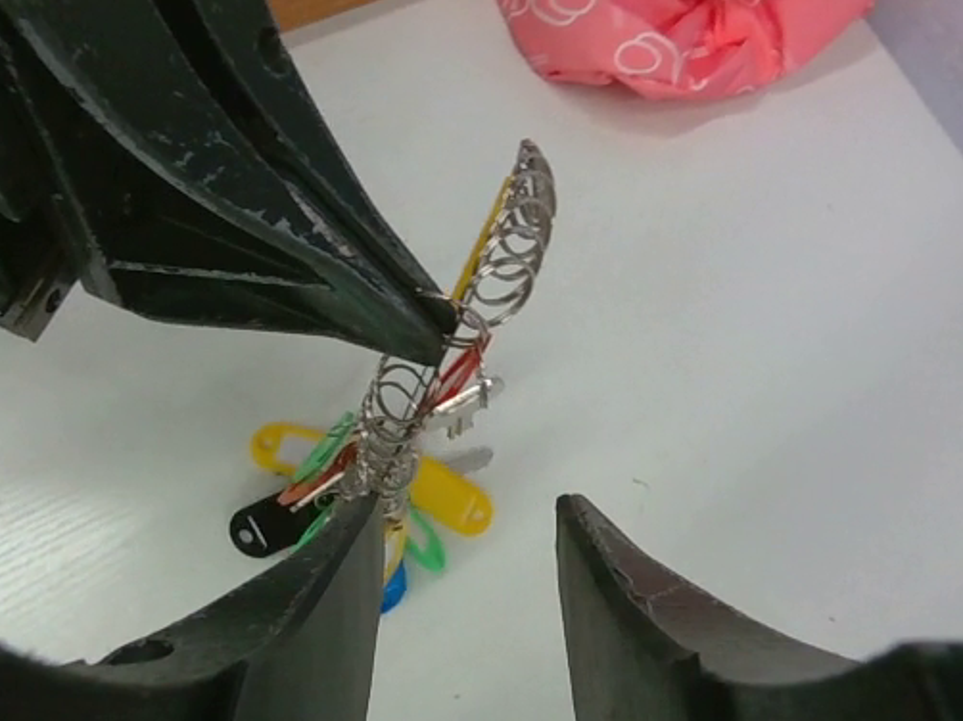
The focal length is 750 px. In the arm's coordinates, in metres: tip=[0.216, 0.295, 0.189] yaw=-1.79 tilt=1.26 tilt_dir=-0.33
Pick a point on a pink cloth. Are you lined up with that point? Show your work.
Pink cloth: pixel (678, 29)
Where the gripper would land if lowered straight down: (335, 605)
Error right in the image ≈ 0.166 m
Error up in the image ≈ 0.319 m
Image right, in the arm's axes = (cos(yaw), sin(yaw)) = (cos(-1.79), sin(-1.79)) = (-0.217, -0.976)
Image up, in the arm's axes = (-sin(yaw), cos(yaw)) = (0.976, -0.217)
Move = error right × image right + error up × image up = 0.166 × (-0.217, -0.976) + 0.319 × (0.976, -0.217) = (0.275, -0.231) m
Goal = tip + move = (0.216, 0.295) + (0.275, -0.231) = (0.491, 0.064) m
Distance to move = √(0.275² + (-0.231)²) = 0.359 m
Lined up (within 0.02 m)? 0.359 ≥ 0.02, so no
